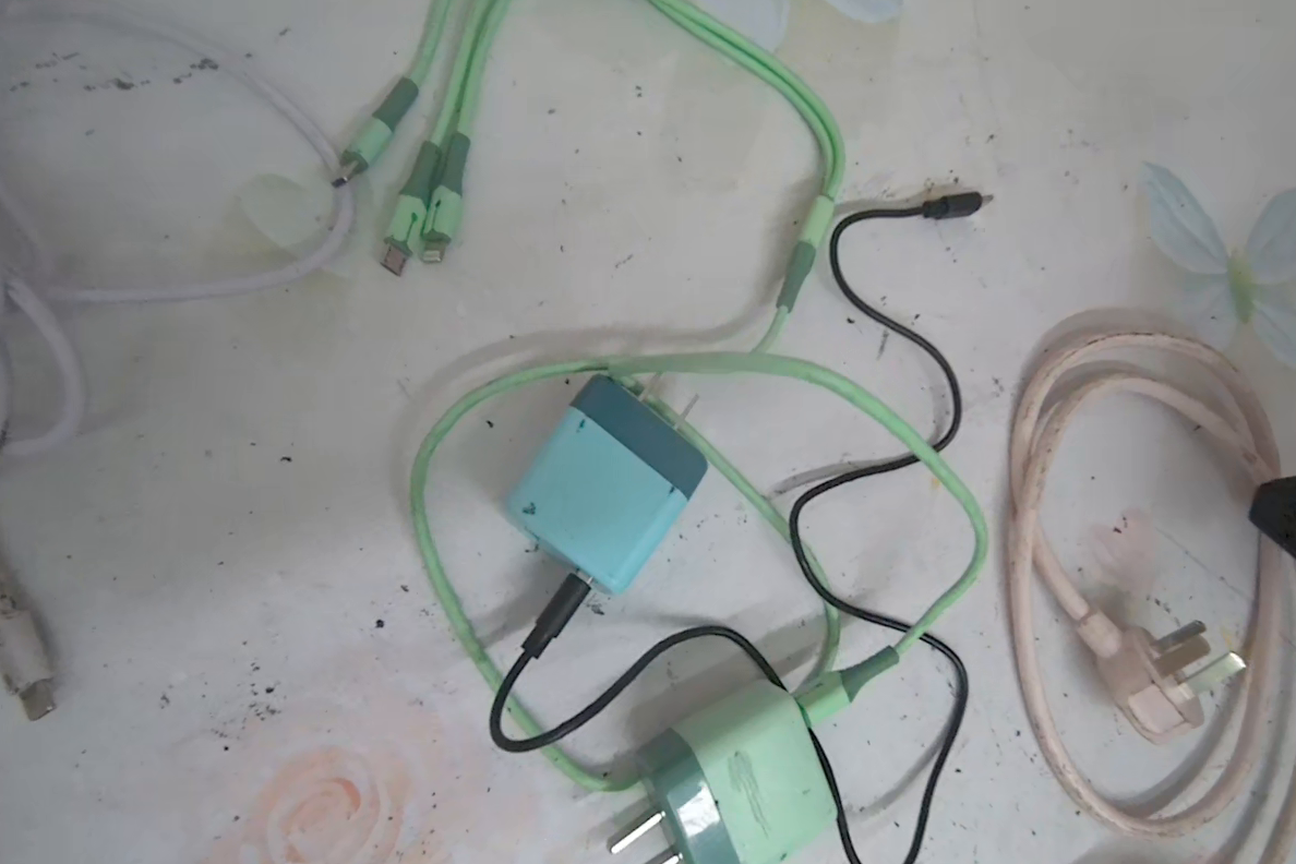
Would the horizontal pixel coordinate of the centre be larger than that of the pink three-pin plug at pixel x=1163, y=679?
No.

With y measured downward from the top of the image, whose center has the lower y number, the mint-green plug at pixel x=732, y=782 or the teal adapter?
The teal adapter.

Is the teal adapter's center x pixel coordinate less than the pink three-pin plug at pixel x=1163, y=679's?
Yes.

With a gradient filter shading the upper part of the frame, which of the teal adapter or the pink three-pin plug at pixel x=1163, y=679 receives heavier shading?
The teal adapter.

